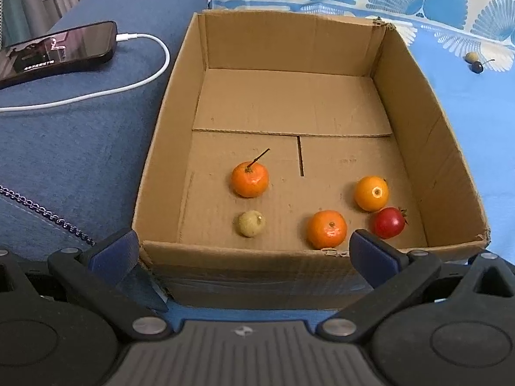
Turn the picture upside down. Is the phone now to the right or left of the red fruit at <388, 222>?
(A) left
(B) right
(B) right
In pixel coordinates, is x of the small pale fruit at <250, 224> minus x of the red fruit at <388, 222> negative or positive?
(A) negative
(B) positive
(A) negative
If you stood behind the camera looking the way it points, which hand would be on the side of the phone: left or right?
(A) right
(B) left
(B) left
